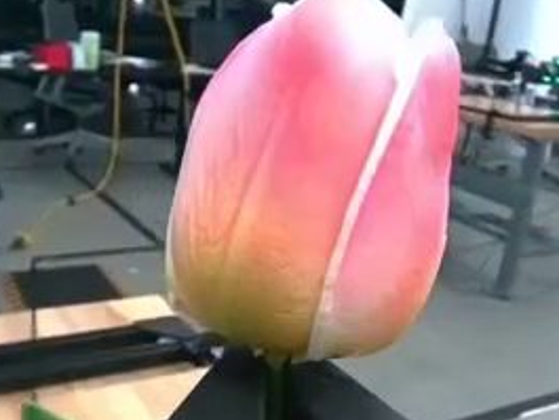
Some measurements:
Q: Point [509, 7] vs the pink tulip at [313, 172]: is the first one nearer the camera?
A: nope
